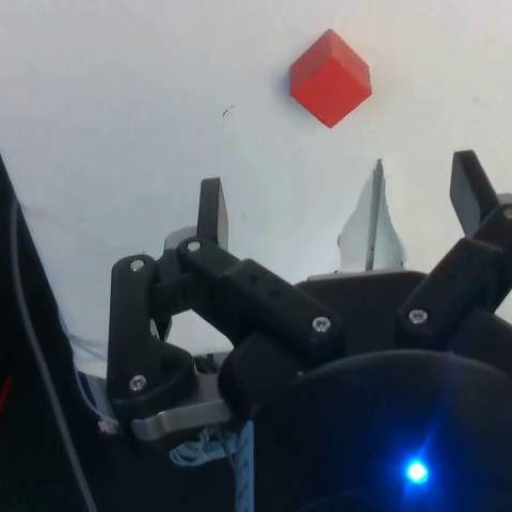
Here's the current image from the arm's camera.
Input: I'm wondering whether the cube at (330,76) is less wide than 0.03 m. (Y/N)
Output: N
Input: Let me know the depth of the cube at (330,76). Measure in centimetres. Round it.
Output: 52 cm
